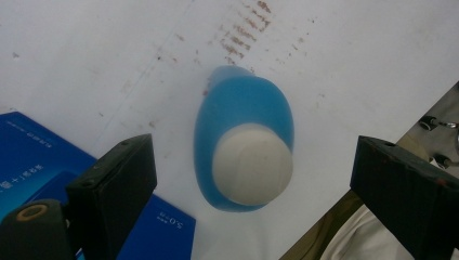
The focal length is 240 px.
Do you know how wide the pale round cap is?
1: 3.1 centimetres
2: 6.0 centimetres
1

